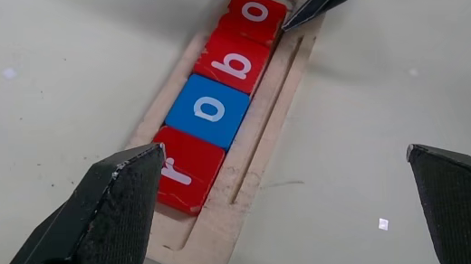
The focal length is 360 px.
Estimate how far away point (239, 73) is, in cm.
17.8
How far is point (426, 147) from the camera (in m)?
0.10
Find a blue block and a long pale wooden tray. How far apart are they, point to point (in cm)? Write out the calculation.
Blue block: pixel (209, 110), depth ≈ 16.6 cm
Long pale wooden tray: pixel (195, 246), depth ≈ 14.3 cm
Difference across the image ≈ 5.6 cm
Depth difference = 16.6 - 14.3 = 2.3 cm
Distance = √(difference across the image² + depth difference²) = √(5.6² + 2.3²) = 6.1 cm
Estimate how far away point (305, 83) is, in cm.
18.6
